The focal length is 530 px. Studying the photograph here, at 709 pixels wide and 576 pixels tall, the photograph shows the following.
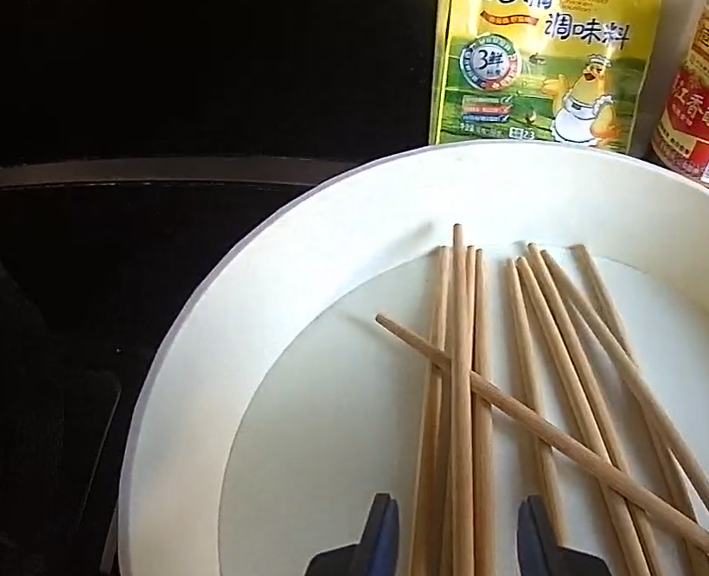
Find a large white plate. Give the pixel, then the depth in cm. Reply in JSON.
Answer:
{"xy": [175, 404], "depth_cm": 16.3}

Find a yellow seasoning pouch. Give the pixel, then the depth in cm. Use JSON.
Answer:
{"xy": [546, 32], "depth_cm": 27.8}

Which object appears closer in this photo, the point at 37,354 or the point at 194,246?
the point at 37,354

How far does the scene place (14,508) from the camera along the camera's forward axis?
0.160 metres

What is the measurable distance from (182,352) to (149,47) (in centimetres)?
21.3

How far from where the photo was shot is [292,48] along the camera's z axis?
267 millimetres

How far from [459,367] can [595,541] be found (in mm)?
86

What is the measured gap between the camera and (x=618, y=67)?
27.5 cm

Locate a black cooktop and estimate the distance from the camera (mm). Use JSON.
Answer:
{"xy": [114, 15], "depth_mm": 265}

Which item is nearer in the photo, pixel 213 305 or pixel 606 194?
pixel 213 305

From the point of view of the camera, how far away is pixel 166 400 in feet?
0.521

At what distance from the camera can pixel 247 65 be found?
28.1cm

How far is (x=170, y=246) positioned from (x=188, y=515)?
18.5 cm

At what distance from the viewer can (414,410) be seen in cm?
20.2

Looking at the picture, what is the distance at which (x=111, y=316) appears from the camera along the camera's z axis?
27.7 centimetres

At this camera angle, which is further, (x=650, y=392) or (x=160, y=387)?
(x=650, y=392)

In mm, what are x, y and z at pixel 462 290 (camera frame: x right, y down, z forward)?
(47, 1, 231)

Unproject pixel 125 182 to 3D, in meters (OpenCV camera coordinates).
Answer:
(-0.166, -0.079, 0.353)

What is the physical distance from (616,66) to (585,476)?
0.794 feet

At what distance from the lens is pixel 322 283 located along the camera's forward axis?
0.226m
